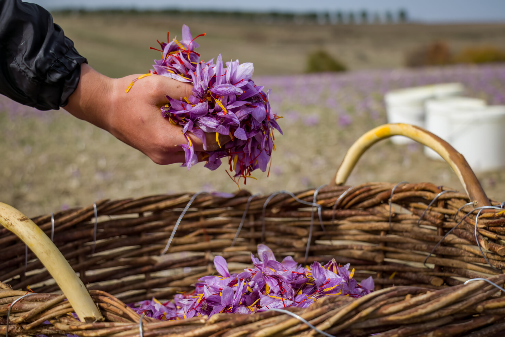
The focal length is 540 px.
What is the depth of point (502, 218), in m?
0.669
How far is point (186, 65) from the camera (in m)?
0.650
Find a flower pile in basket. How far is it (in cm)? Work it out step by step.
Pixel: (259, 289)
Edge pixels: (132, 305), (370, 277)
Size in the image = √((370 - 132)² + (305 - 277)²) = 240 px
Actual size ≈ 29.7 cm
Depth = focal length × actual size / size in the image = 540 × 29.7 / 240 = 66.8 cm
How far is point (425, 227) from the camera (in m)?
0.793
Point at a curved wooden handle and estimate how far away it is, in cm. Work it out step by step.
Pixel: (421, 139)
Edge pixels: (354, 143), (472, 171)
Size in the image = √((472 - 354)² + (171 - 143)²) = 121 px
Actual size ≈ 16.6 cm
Depth = focal length × actual size / size in the image = 540 × 16.6 / 121 = 74.1 cm
